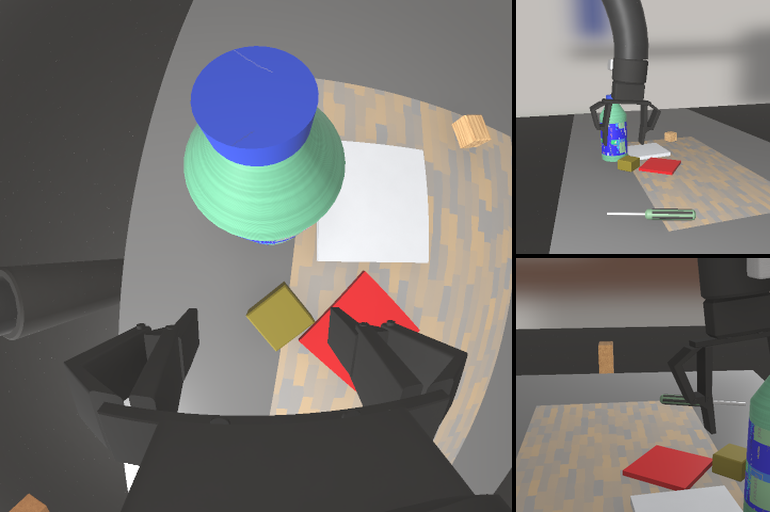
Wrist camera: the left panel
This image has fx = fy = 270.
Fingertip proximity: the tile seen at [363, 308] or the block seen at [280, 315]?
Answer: the block
